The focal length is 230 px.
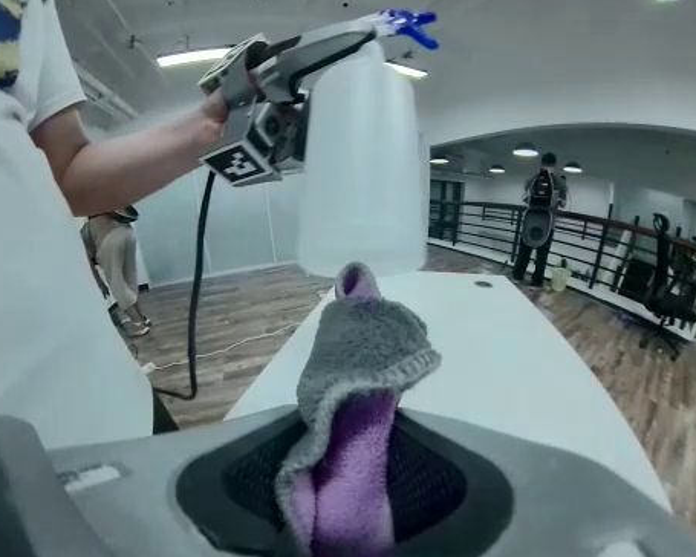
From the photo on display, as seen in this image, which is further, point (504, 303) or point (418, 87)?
point (418, 87)

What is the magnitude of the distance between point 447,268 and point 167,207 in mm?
4112

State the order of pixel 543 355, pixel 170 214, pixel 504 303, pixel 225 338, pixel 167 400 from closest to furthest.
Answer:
pixel 543 355 → pixel 504 303 → pixel 167 400 → pixel 225 338 → pixel 170 214

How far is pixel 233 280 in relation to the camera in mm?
3025

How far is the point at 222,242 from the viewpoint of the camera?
10.540 ft

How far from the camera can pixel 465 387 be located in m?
0.308

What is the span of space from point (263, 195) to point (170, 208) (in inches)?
54.28

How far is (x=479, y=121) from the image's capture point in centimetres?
291.5

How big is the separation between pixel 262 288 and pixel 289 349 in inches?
95.84

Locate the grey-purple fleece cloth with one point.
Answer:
(369, 343)

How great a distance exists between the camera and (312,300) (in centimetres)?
225.9

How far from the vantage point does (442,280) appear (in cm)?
75.2

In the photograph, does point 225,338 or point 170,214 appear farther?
point 170,214

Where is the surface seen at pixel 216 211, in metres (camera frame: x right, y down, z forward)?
(-1.902, -0.980, 3.059)

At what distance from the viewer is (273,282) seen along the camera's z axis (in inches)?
112.48

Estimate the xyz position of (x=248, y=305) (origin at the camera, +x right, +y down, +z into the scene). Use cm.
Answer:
(-101.4, 26.7, 224.3)

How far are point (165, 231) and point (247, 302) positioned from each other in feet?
6.292

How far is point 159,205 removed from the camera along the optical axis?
272.2 centimetres
